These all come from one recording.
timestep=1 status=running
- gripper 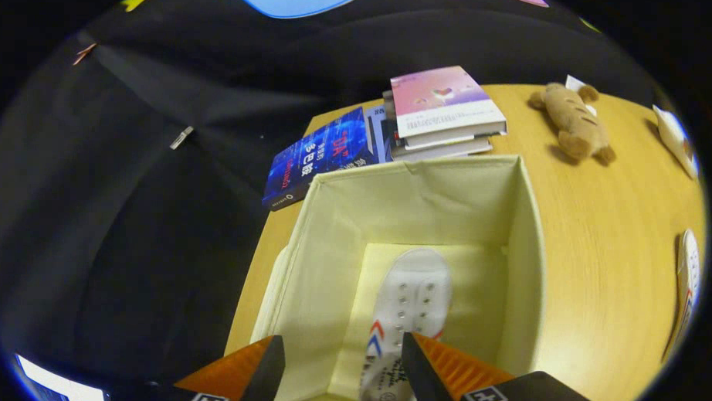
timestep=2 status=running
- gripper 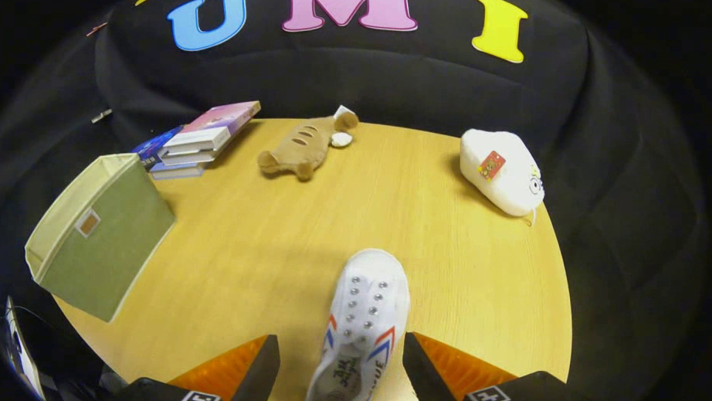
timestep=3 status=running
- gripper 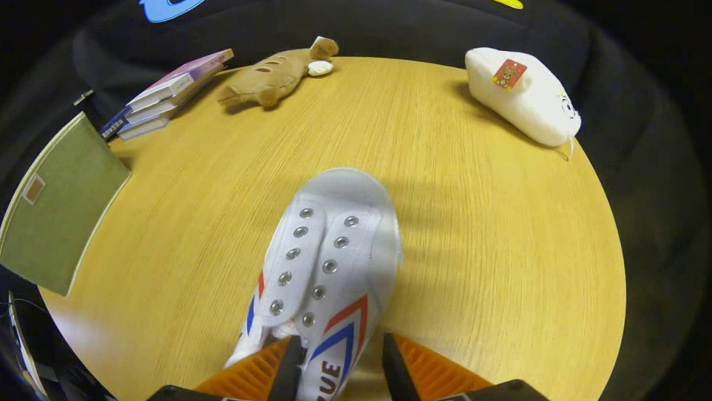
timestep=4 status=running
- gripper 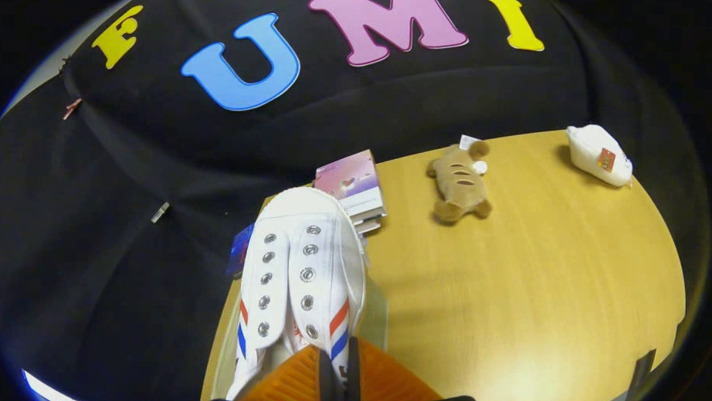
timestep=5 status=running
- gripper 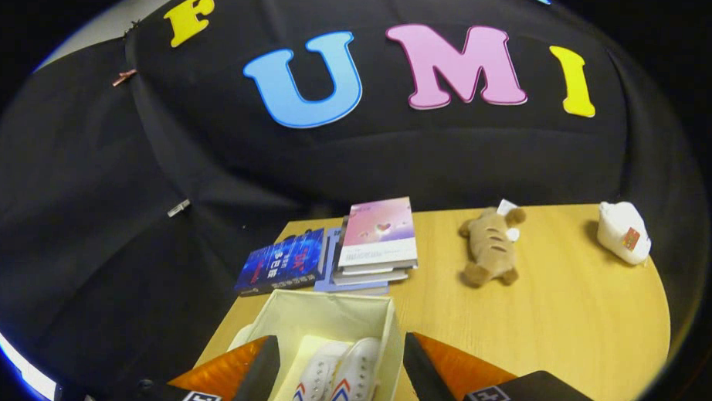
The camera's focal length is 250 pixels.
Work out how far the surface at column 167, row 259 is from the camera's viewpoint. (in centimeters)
The camera is 72.5 cm from the surface at column 167, row 259.
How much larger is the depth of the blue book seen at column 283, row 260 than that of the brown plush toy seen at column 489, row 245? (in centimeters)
Just about 14.0 cm.
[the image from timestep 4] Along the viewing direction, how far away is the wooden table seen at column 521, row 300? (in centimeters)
The wooden table seen at column 521, row 300 sits about 31.2 cm away.
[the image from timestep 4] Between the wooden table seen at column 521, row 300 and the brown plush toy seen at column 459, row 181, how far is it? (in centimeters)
29.0 cm
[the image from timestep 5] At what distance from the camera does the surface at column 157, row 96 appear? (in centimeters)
Roughly 67.2 cm from the viewpoint.
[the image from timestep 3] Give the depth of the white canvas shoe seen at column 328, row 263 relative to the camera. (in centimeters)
About 14.0 cm from the camera.
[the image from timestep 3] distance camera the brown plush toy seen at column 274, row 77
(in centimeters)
That's 34.5 cm.
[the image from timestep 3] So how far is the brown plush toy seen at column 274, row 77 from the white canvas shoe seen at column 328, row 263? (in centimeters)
Roughly 35.6 cm in a straight line.
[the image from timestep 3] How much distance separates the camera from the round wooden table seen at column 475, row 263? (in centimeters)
Somewhere near 18.1 cm.
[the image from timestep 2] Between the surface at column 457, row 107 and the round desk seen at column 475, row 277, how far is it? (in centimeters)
It comes to 58.5 cm.
